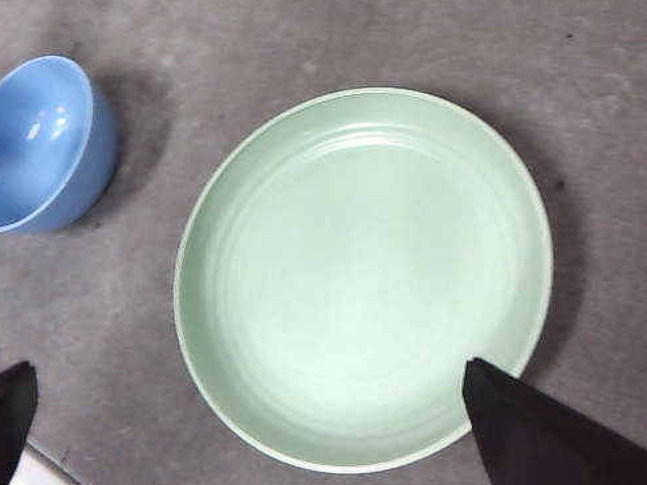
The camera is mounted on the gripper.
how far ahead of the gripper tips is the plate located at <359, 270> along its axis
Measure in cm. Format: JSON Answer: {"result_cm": 18.8}
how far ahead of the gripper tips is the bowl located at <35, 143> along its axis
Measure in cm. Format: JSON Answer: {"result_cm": 37.5}
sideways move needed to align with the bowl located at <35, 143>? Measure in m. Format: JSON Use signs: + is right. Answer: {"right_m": -0.174}
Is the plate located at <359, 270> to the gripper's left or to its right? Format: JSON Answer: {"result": "right"}
